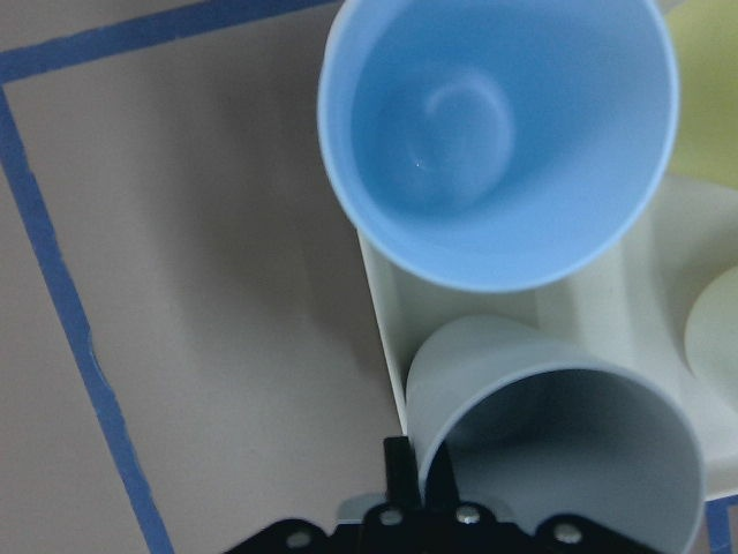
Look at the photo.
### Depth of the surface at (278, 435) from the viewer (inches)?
~8.4 in

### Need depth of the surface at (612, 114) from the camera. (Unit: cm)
~13.3 cm

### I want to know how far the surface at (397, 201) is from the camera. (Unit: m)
~0.189 m

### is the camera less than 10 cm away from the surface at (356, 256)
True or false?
false

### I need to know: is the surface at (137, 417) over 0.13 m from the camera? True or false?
true

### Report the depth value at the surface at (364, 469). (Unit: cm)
~22.0 cm

